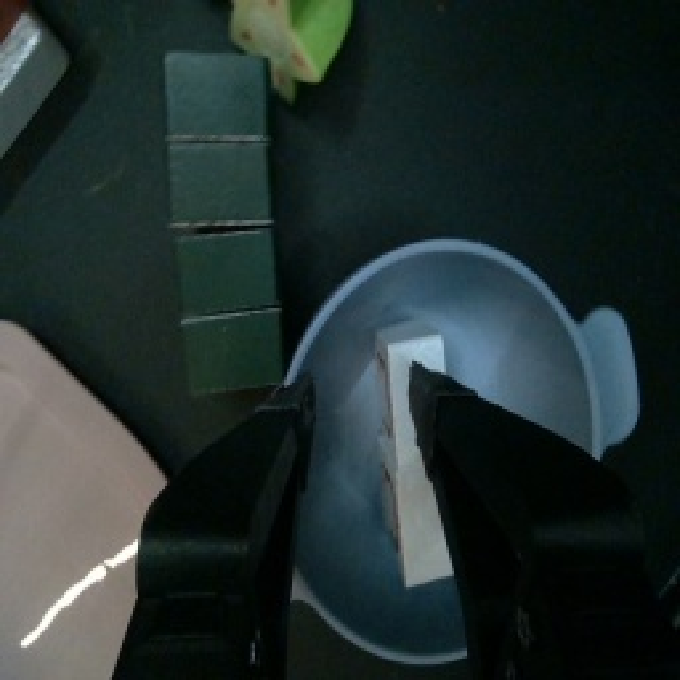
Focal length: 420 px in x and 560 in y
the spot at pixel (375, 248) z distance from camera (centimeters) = 22.6
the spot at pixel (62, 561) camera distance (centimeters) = 21.3
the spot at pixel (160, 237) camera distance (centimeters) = 20.9
